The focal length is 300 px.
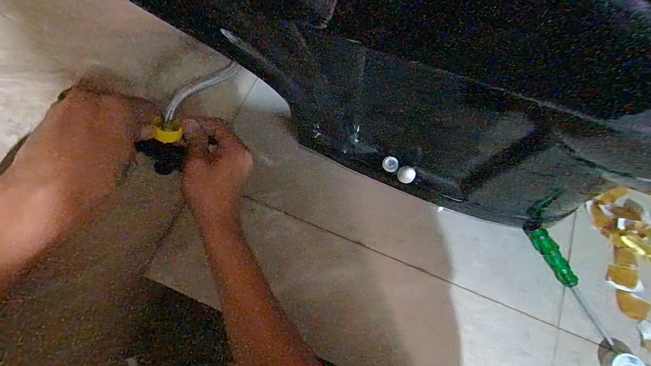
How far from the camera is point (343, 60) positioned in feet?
1.493

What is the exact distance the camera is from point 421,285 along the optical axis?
46.7cm

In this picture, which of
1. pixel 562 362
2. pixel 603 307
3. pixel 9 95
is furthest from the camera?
pixel 603 307

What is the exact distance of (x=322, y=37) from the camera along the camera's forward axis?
44.2cm

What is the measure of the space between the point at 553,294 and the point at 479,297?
0.124 metres

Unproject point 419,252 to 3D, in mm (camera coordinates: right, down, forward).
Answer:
(150, 110, 480)

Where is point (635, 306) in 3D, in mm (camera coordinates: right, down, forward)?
(479, 191, 467)

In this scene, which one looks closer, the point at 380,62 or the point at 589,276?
the point at 380,62

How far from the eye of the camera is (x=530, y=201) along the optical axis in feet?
1.531

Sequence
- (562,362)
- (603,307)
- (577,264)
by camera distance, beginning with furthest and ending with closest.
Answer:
(577,264) > (603,307) > (562,362)

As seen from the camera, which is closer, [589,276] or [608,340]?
[608,340]

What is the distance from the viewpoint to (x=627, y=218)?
1.581ft

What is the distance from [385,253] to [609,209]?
0.380 m

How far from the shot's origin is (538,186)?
45.0 cm

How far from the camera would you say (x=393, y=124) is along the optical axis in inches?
18.76

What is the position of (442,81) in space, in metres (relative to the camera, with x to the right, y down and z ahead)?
(0.173, -0.152, 0.447)

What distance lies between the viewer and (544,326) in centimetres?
43.2

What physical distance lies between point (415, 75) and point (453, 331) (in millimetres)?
383

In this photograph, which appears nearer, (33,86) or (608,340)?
(33,86)

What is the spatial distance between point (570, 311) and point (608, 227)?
0.157 m

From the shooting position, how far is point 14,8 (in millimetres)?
195

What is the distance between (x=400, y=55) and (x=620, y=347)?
0.543m

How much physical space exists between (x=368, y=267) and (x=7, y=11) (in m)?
0.459
